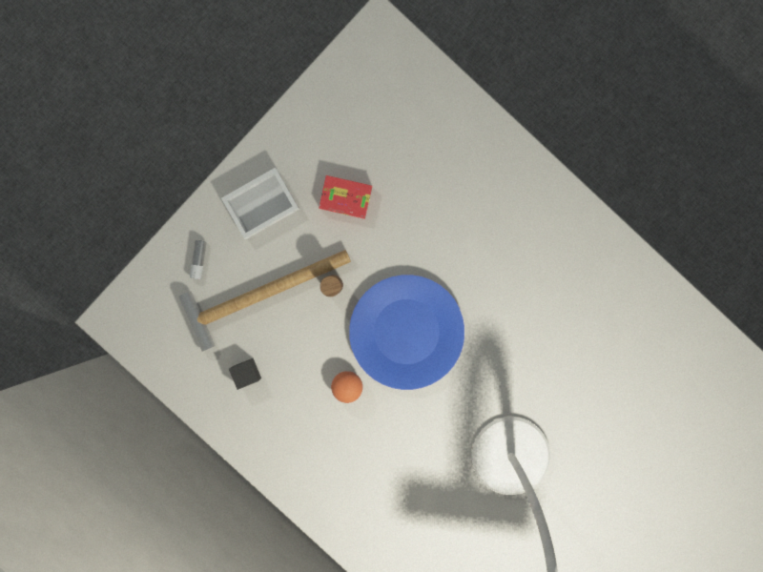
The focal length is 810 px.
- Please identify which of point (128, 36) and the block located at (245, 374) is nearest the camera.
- the block located at (245, 374)
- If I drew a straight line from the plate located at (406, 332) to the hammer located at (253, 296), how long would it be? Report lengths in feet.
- 0.9 feet
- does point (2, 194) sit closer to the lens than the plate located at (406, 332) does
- no
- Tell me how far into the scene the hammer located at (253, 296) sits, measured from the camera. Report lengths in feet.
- 4.8 feet
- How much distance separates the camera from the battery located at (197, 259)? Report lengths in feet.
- 4.8 feet
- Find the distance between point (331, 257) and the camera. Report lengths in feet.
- 4.8 feet
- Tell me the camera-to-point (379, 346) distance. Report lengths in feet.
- 4.9 feet
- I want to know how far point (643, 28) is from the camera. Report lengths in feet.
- 7.2 feet
